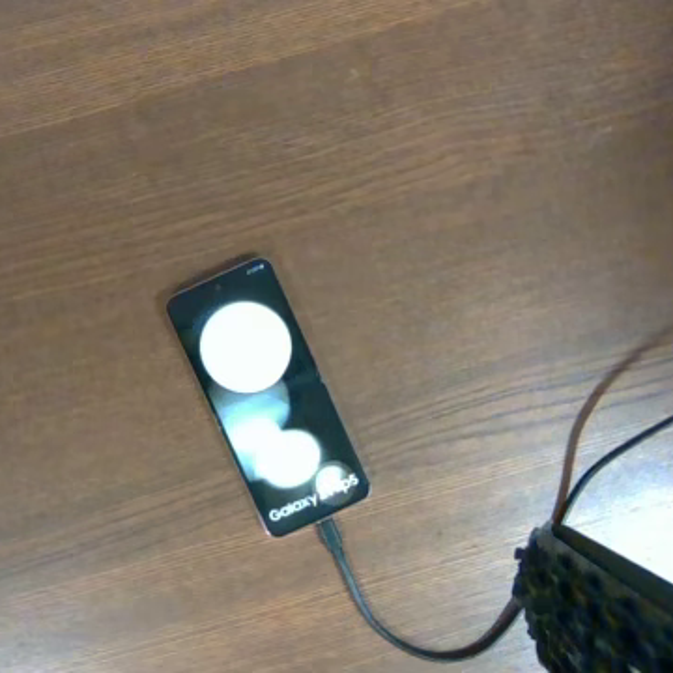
1. Looking at this frame, how far are the fingertips from the phone seen at (234, 320)? In cm, please. Just the number.
28.6
